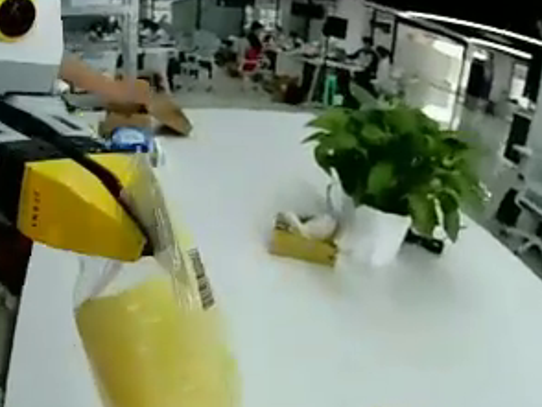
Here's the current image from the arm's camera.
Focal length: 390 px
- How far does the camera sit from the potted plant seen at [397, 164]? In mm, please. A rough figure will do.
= 668
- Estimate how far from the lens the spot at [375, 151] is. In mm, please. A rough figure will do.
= 680
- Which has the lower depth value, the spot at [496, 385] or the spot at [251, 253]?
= spot at [496, 385]
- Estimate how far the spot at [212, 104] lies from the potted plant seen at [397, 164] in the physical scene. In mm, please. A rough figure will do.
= 4758
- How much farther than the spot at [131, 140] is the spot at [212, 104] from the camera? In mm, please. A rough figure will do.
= 4010
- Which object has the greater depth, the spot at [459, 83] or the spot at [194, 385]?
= spot at [459, 83]
